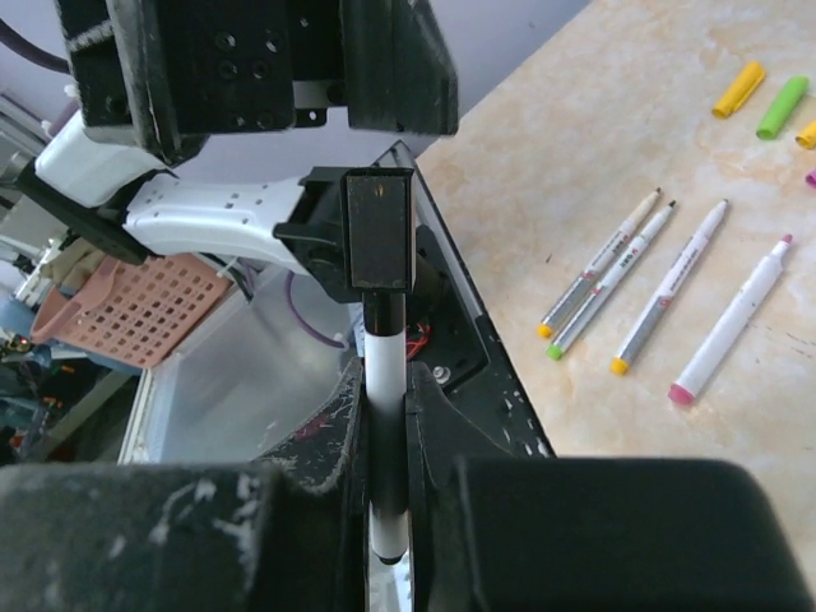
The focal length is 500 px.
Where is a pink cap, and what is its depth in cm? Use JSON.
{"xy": [678, 394], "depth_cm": 26.3}
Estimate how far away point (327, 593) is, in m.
0.064
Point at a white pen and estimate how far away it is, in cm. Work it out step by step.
Pixel: (661, 298)
Opposite edges: (616, 373), (723, 199)
Span in pixels = √((723 − 616)² + (373 − 199)²) = 204 px
Real span ≈ 12.9 cm
Distance = focal length × real span / span in pixels = 500 × 12.9 / 204 = 31.6 cm
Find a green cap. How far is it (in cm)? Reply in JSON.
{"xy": [786, 101], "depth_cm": 31.1}
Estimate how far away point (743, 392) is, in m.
0.252
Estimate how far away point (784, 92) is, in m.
0.314
